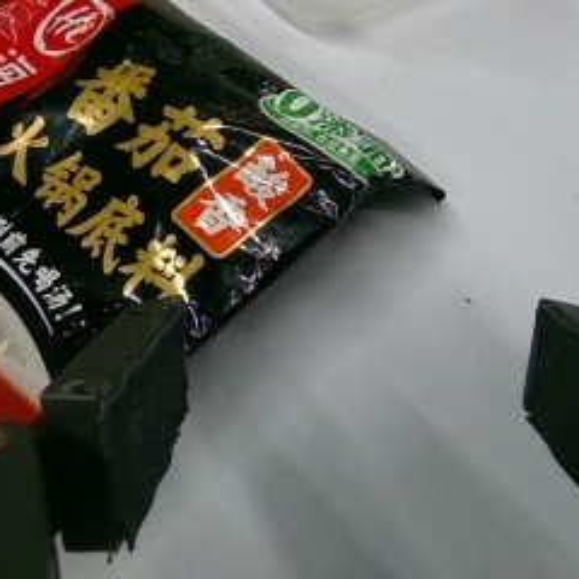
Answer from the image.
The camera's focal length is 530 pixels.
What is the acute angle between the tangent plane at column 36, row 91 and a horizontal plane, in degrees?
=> About 14°
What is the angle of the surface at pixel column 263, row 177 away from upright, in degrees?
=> About 75°
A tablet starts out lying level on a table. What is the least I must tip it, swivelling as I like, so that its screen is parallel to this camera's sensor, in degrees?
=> About 32°
